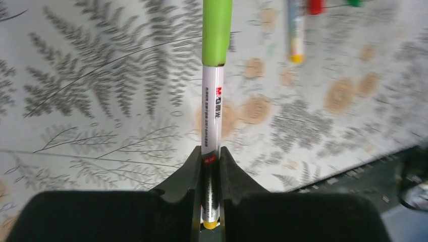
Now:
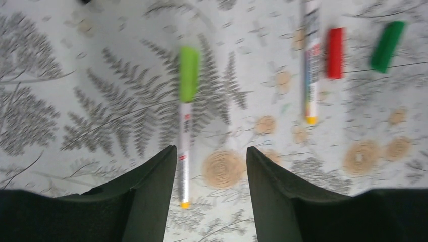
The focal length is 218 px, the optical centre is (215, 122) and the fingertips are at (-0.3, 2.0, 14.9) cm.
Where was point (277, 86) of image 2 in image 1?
[263, 25]
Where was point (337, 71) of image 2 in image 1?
[318, 7]
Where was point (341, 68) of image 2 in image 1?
[321, 3]
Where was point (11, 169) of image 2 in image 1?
out of view
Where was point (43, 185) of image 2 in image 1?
[7, 164]
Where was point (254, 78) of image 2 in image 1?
[239, 16]
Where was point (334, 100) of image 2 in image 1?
[315, 38]
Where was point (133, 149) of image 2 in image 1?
[116, 108]
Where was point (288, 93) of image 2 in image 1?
[274, 32]
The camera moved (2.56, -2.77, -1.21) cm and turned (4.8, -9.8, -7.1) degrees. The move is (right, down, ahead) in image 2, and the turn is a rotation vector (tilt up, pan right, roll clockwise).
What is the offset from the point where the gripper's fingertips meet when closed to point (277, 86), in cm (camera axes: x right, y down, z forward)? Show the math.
In image 1: (263, 25)
Lens distortion: small
Without the rotation = (263, 25) rotated by (-4.8, 9.8, 7.1) degrees = (313, 50)
Shift in x = 313 − 277 = 36 px
Pixels from centre = 313 − 215 = 98 px
Depth = (focal length × move right − pixels from centre × move ahead) / shift = (218 × 2.56 − 98 × (-1.21)) / 36 = (558.08 − (-118.58)) / 36 = 676.66 / 36 = 18.8 cm
Right of the camera = (x − centre x) × depth / focal length = (277 − 215) × 18.8 / 218 = 5.3 cm
Down from the camera = (y − centre y) × depth / focal length = (86 − 122) × 18.8 / 218 = -3.1 cm
From the fingertips = (right, down, depth) − fingertips = (5.3, -3.1, 18.8) − (-0.3, 2.0, 14.9) = (5.6, -5.1, 3.9) cm
Between the fingers? no
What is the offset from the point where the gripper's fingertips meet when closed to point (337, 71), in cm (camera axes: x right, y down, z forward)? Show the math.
In image 1: (318, 7)
Lens distortion: small
Without the rotation = (318, 7) rotated by (-4.8, 9.8, 7.1) degrees = (377, 35)
Shift in x = 377 − 337 = 40 px
Pixels from centre = 377 − 215 = 162 px
Depth = (focal length × move right − pixels from centre × move ahead) / shift = (218 × 2.56 − 162 × (-1.21)) / 40 = (558.08 − (-196.02)) / 40 = 754.1 / 40 = 18.9 cm
Right of the camera ≈ 10.8 cm
Down from the camera ≈ -4.5 cm
From the fingertips = (right, down, depth) − fingertips = (10.8, -4.5, 18.9) − (-0.3, 2.0, 14.9) = (11.1, -6.5, 4.0) cm
Between the fingers? no
